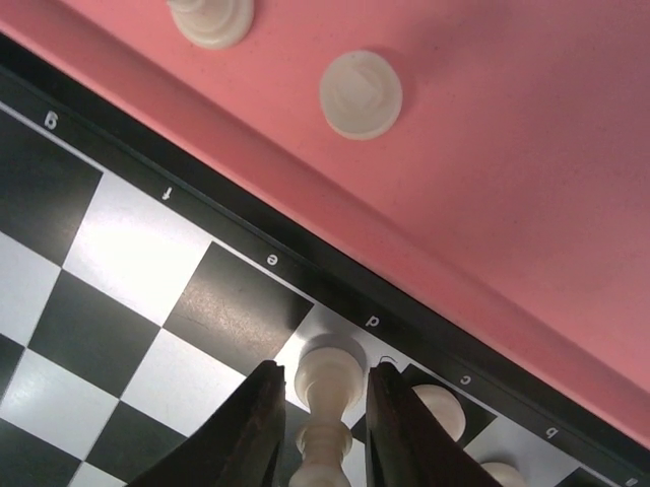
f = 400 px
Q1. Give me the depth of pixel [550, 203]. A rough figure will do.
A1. It's about 11 centimeters away.

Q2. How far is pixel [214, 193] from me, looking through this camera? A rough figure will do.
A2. It's 10 centimeters away.

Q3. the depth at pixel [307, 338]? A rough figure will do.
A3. Looks like 11 centimeters.

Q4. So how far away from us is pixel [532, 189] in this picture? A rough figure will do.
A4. The camera is 11 centimeters from pixel [532, 189].

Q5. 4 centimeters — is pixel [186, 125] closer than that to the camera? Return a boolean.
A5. False

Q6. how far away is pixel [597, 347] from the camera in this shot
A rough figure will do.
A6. Depth: 12 centimeters.

